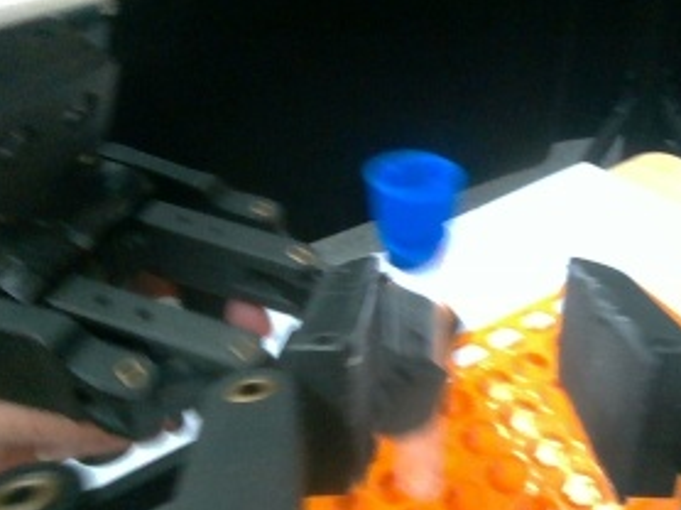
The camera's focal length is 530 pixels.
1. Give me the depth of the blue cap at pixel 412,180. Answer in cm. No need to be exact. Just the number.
10
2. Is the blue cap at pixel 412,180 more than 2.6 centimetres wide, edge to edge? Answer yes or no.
no
